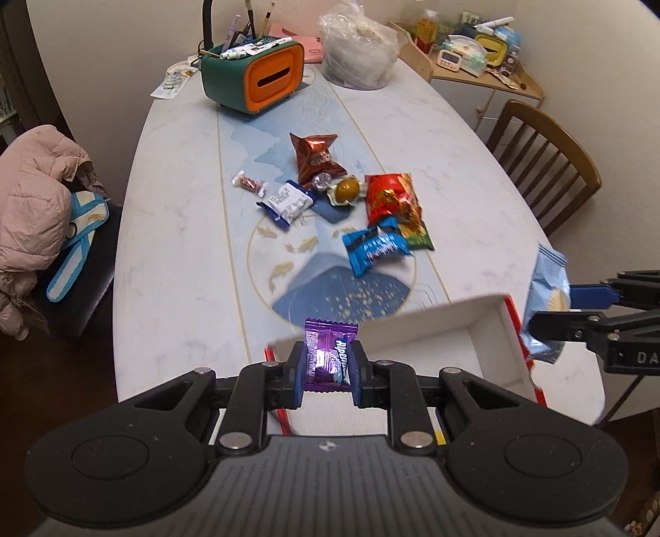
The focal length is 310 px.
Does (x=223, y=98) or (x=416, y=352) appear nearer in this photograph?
(x=416, y=352)

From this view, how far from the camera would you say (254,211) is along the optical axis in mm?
474

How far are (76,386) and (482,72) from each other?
78.61 inches

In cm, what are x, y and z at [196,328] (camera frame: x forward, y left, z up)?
(37.7, 17.0, -6.8)

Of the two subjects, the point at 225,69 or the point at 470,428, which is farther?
the point at 225,69

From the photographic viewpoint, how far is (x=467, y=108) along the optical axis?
899 mm

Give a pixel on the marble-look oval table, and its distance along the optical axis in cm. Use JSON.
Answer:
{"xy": [177, 231], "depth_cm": 44.3}

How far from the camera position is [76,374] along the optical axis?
94.0cm

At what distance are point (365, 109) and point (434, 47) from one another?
1.657 feet

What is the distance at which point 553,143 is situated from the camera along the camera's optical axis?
0.806 metres

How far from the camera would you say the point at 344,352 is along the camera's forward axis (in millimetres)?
153

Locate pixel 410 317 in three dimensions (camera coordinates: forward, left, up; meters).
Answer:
(0.307, -0.086, -0.043)

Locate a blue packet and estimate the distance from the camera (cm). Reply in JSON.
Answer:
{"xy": [373, 248], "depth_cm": 42.1}

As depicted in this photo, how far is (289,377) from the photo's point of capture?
105 mm

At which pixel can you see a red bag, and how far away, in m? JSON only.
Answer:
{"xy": [392, 198], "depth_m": 0.443}

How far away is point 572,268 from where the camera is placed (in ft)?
3.184

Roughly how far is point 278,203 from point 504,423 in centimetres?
44.3

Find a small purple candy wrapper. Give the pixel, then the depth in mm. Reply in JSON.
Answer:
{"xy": [329, 355], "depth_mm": 153}

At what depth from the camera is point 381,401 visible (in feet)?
0.319

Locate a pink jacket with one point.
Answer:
[33,198]

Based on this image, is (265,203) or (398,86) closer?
(265,203)

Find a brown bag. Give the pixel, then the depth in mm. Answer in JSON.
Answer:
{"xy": [316, 157], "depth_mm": 477}

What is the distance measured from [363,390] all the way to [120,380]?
0.380m
